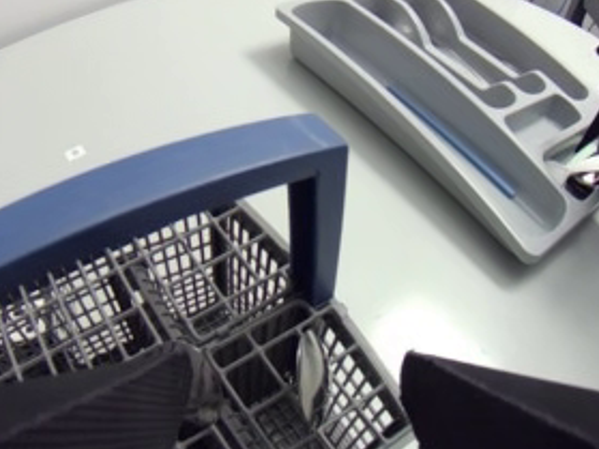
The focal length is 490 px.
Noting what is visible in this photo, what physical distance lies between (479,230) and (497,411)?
1.127 feet

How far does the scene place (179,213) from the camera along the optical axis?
10.2 centimetres

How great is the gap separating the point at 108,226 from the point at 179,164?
22 mm

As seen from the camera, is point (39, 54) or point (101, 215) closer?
point (101, 215)

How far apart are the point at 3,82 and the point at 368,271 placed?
1.469ft

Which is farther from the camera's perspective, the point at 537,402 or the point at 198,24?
the point at 198,24

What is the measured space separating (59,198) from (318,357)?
0.375 ft

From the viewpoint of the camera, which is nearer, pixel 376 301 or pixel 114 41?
pixel 376 301

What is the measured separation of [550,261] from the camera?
0.375m

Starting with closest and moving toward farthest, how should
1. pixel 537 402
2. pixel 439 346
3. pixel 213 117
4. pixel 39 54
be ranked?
pixel 537 402, pixel 439 346, pixel 213 117, pixel 39 54

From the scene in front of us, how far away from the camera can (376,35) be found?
0.488m

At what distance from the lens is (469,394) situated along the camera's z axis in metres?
0.075

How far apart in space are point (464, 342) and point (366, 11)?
36.0cm

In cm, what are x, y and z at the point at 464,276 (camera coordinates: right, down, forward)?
(12.7, 3.9, 35.7)

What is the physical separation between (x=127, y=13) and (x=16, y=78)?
0.175 metres

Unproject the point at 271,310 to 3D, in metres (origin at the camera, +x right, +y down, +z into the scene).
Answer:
(-0.011, 0.033, 0.188)

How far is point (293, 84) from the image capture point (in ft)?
1.600

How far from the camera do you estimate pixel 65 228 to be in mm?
88

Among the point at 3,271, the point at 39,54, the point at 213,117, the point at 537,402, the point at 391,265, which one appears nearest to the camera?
the point at 537,402

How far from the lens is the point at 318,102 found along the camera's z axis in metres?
0.470

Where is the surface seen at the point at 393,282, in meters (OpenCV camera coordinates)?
(0.069, 0.042, 0.348)

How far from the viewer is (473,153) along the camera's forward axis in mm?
439

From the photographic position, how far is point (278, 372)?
18.2cm
